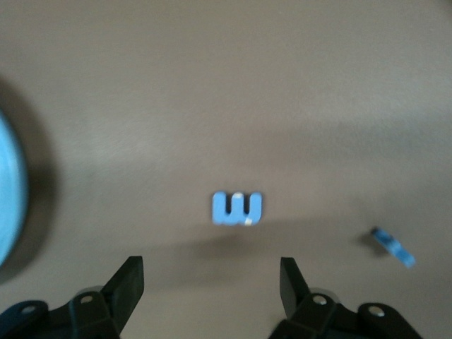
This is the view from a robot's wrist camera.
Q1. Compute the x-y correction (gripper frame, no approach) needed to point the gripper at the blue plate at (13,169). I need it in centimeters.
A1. 14.3 centimeters to the left, then 6.2 centimeters up

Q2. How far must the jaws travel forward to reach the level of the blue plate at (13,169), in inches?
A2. 1.4 inches

